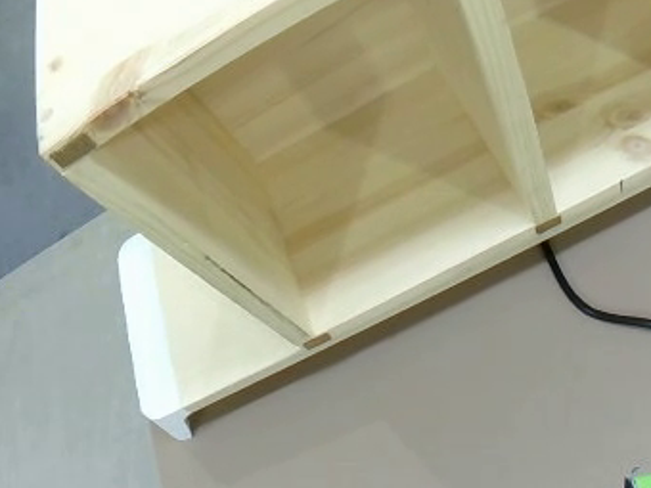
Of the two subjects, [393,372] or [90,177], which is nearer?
[90,177]

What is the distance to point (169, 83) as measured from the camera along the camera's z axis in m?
0.281

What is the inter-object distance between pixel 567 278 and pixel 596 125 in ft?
0.395

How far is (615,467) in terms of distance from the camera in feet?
1.440

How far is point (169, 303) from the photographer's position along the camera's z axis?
59.4 cm

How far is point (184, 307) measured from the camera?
586 mm

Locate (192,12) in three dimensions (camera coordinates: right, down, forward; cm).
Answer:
(-5.7, -10.0, 28.5)

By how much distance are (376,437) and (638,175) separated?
0.917 ft

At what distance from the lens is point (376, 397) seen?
1.762 ft

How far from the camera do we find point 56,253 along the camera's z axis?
6.734 ft

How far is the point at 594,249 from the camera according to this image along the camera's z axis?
0.518 m

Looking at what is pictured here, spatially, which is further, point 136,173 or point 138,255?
point 138,255

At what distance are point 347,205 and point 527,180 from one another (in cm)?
16.1

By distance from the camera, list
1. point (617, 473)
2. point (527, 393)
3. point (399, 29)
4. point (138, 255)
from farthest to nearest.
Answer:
point (138, 255) → point (399, 29) → point (527, 393) → point (617, 473)

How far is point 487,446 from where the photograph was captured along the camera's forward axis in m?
0.484

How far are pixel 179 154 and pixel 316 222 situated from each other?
162mm

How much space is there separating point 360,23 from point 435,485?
1.151ft

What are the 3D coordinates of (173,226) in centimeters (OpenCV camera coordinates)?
(-8.0, -1.0, 35.8)

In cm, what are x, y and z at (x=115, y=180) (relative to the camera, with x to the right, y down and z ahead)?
(-9.8, -3.1, 31.4)

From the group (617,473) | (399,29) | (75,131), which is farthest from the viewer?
(399,29)

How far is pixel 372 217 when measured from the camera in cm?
53.1

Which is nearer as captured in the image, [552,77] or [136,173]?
[136,173]

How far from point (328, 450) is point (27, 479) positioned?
151.5cm
